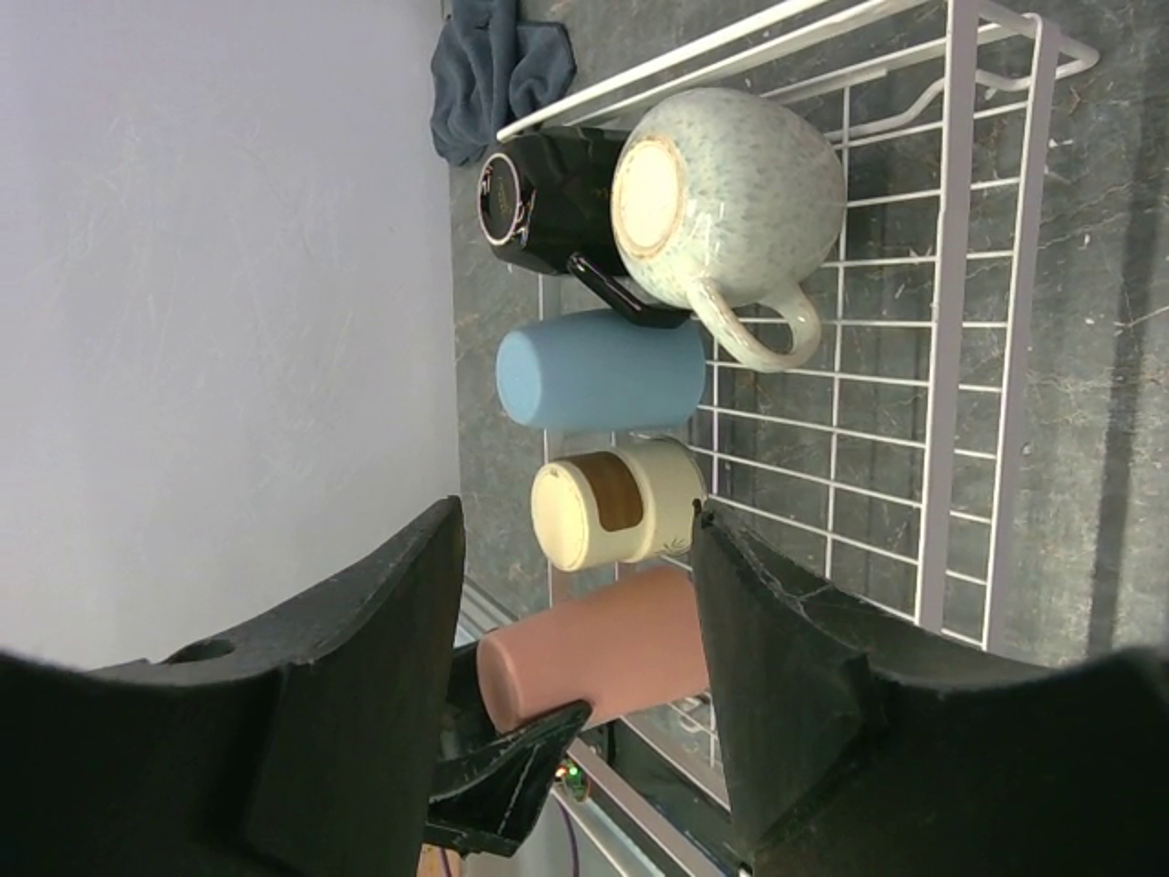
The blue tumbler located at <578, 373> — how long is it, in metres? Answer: 0.119 m
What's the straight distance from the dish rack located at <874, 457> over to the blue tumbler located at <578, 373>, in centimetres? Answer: 16.5 cm
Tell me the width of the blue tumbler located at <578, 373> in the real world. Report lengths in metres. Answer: 0.066 m
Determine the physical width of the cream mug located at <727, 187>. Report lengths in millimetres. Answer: 100 mm
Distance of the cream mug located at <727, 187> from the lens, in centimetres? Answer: 28.4 cm
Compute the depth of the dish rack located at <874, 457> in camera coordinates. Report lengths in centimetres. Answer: 38.1 cm
